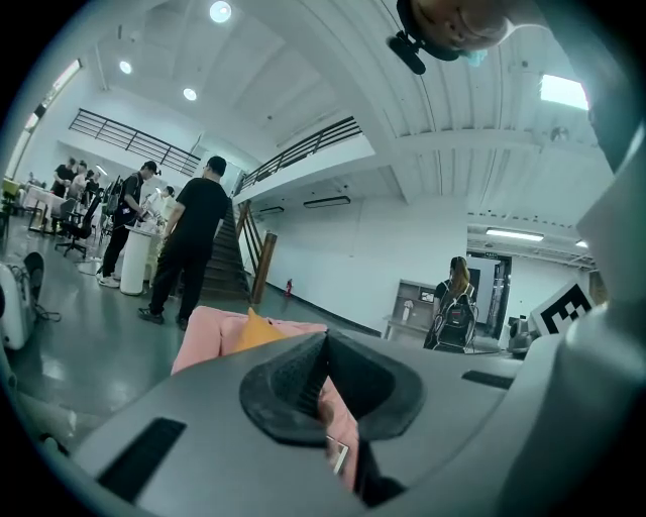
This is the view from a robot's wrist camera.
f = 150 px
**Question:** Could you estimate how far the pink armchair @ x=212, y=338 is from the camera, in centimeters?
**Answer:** Roughly 46.1 cm.

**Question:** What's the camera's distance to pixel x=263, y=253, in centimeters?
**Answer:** Roughly 249.5 cm.

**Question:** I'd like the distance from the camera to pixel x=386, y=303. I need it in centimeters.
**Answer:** Roughly 234.9 cm.

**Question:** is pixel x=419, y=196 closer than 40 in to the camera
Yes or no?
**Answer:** No.

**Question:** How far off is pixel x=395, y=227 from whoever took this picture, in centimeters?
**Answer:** Roughly 254.2 cm.

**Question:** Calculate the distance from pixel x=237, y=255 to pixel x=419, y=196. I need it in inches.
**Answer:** Roughly 148.1 in.

